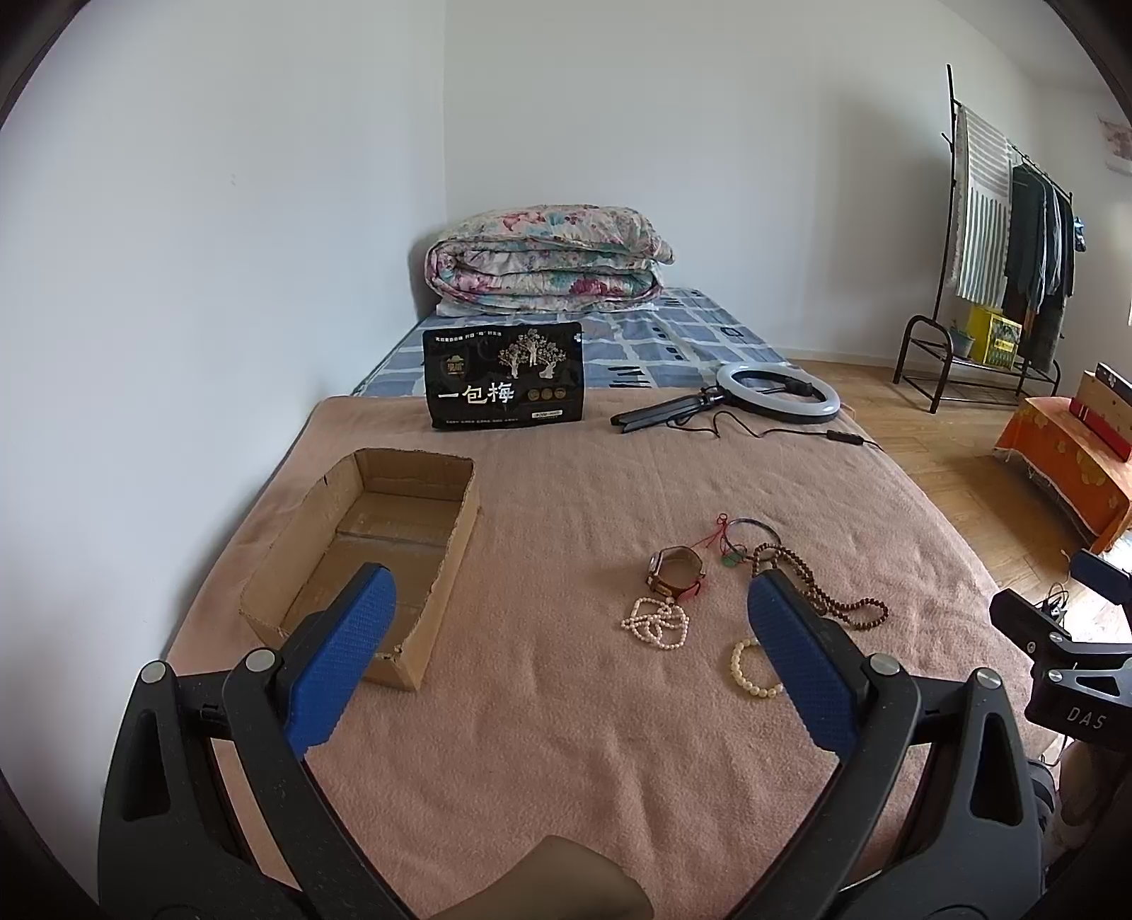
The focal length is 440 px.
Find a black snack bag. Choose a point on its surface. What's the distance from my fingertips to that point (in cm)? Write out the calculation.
Where the fingertips would meet: pixel (567, 560), depth ~ 13.1 cm
Black snack bag: pixel (485, 375), depth ~ 62.3 cm
Ahead = object depth - fingertip depth = 62.3 - 13.1 = 49.2 cm
Right of the fingertips ~ -12.0 cm
Down from the fingertips ~ -13.8 cm
Straight-line distance = sqrt(ahead**2 + right**2 + down**2) = sqrt(49.2**2 + (-12.0)**2 + (-13.8)**2) = 52.5 cm
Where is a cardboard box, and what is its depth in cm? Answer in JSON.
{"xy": [398, 509], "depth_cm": 48.0}
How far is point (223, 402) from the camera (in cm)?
43.5
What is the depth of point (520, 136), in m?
1.365
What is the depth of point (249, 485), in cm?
49.0
